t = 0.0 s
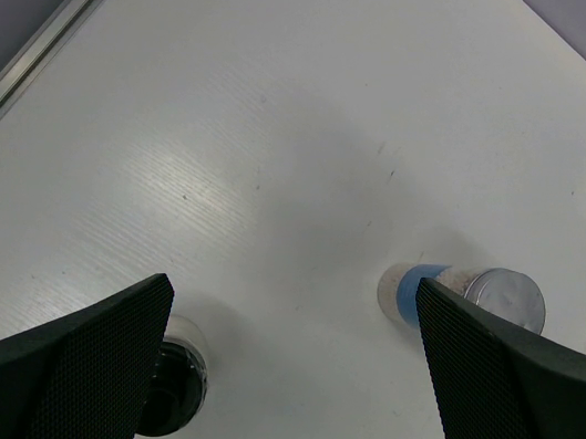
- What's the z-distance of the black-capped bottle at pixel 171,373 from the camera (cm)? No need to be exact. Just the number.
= 25
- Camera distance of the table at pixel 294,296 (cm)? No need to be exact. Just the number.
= 39
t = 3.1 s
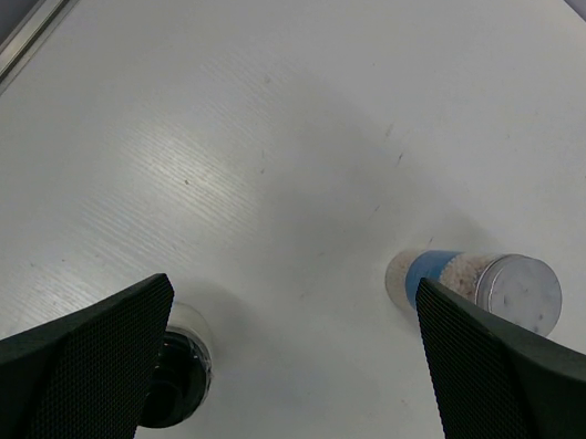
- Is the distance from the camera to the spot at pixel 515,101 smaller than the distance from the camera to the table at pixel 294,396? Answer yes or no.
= No.
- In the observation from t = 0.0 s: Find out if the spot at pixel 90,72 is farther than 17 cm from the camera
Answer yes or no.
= Yes.
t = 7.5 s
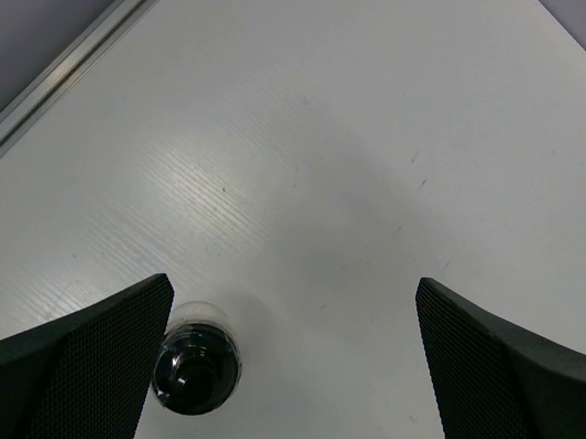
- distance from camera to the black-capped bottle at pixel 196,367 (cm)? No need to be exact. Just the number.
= 25
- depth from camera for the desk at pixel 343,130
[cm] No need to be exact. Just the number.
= 41
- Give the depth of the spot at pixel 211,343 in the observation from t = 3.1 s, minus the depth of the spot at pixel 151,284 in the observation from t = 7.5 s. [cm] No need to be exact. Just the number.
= 22
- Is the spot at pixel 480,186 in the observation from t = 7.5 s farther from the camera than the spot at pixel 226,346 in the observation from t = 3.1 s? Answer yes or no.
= Yes.
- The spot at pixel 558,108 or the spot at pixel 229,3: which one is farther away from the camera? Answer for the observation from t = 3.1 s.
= spot at pixel 558,108
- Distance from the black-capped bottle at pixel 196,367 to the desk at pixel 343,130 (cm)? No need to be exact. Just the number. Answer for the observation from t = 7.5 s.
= 26
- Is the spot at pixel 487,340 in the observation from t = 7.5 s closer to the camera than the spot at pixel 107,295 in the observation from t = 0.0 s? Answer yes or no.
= Yes.
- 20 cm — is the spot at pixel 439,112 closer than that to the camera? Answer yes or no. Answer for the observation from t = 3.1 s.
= No.
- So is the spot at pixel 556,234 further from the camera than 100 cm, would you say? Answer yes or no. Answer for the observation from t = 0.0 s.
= No.
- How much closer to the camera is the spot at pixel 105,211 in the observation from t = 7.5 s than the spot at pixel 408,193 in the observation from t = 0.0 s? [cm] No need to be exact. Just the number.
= 6
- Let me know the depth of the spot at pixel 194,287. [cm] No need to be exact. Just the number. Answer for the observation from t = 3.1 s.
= 36
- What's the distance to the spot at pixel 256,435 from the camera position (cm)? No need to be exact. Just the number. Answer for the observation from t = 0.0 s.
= 38
